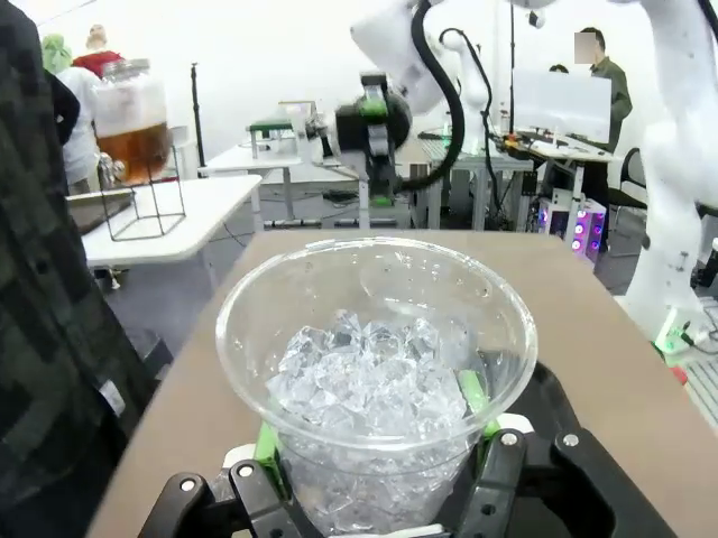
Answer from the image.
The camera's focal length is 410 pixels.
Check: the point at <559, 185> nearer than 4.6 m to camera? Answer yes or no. Yes.
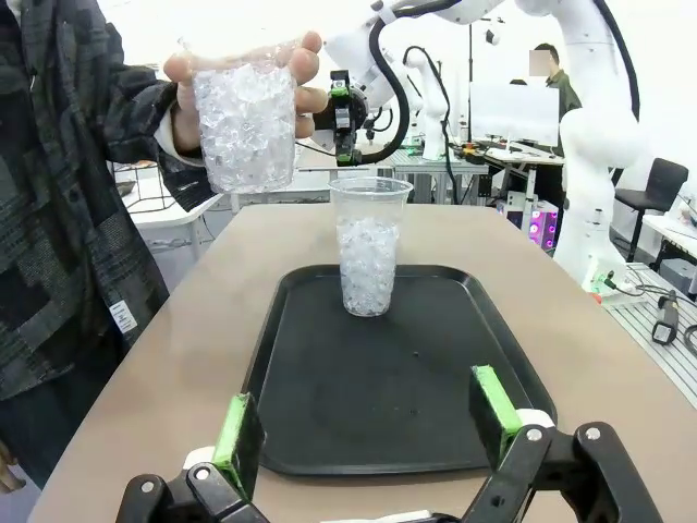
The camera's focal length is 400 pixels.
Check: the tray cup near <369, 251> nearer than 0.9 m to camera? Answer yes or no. Yes.
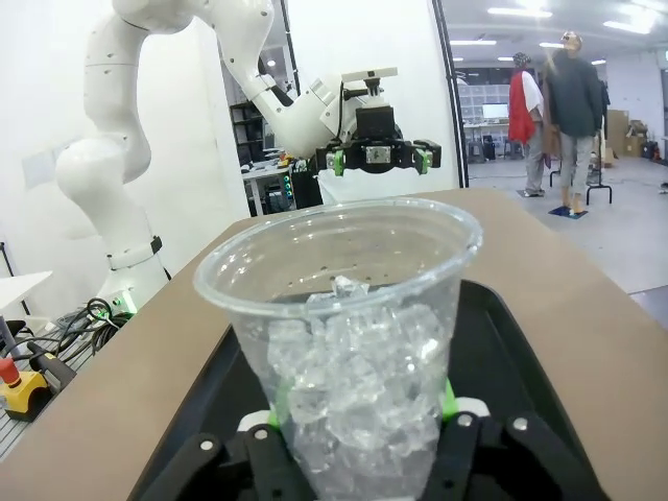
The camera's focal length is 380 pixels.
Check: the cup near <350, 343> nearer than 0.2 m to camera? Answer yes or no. Yes.
